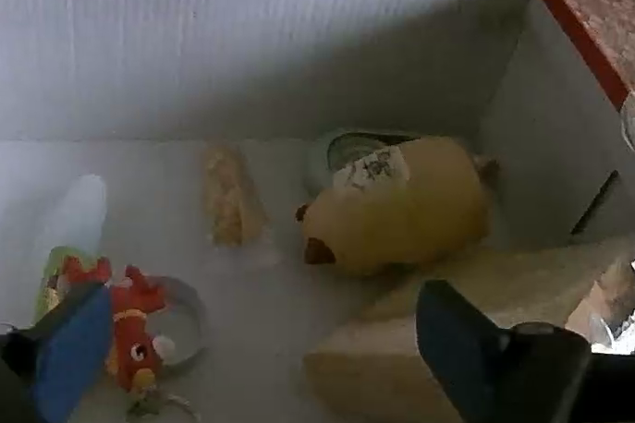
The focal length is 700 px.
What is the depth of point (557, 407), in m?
0.074
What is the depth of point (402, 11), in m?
0.302
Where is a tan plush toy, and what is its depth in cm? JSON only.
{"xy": [413, 203], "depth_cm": 26.1}
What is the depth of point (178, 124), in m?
0.326
